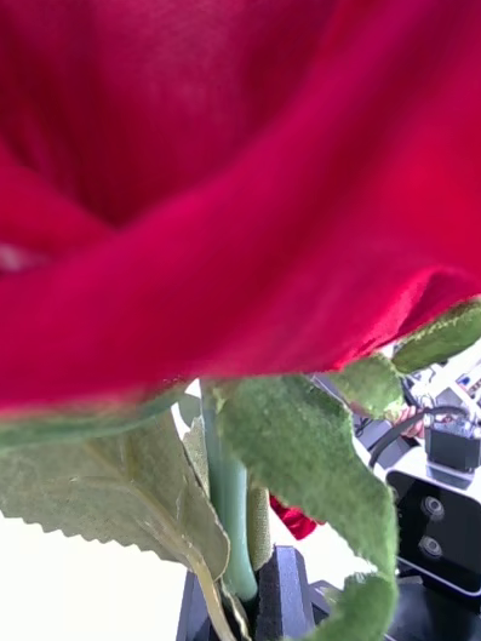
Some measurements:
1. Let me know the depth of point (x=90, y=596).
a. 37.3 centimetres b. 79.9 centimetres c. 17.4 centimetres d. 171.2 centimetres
a.
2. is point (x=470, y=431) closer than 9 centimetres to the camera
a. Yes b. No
b.
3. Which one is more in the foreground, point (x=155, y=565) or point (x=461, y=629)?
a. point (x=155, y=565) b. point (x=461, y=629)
b.
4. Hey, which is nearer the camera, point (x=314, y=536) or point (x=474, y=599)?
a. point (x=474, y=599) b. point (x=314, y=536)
a.
